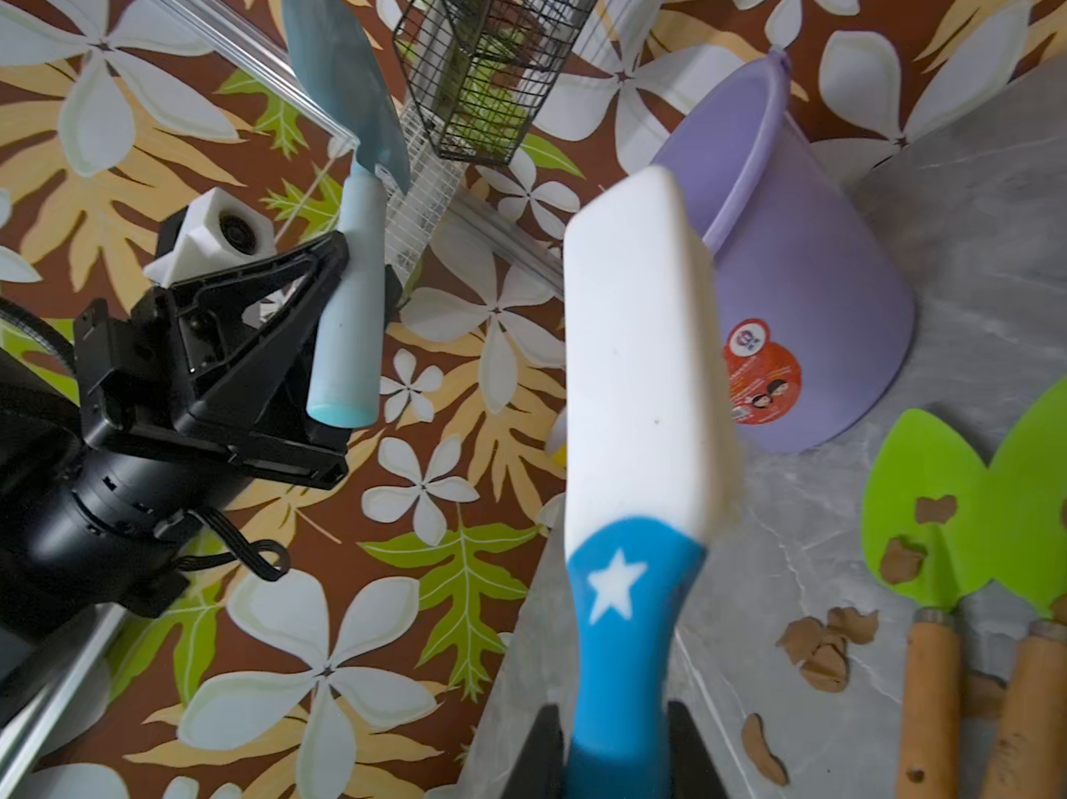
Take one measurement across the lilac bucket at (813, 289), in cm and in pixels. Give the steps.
Actual size ≈ 23.9 cm
Edge pixels: (695, 108), (856, 421)
Size in pixels = √((856 - 695)² + (421 - 108)²) = 352 px
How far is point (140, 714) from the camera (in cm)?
51.9
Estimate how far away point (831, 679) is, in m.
0.288
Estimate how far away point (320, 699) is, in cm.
60.1
